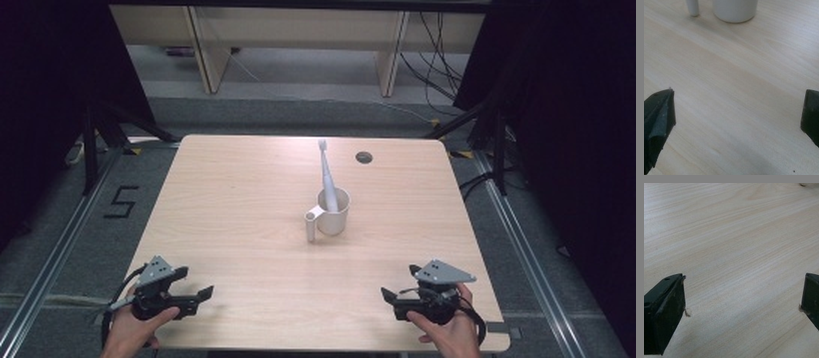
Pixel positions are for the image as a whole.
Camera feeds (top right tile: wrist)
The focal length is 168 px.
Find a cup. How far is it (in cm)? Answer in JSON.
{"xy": [735, 6], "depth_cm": 23.5}
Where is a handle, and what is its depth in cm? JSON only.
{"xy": [692, 5], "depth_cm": 25.7}
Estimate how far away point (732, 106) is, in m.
0.18
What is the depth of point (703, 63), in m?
0.22
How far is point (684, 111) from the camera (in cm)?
17.8
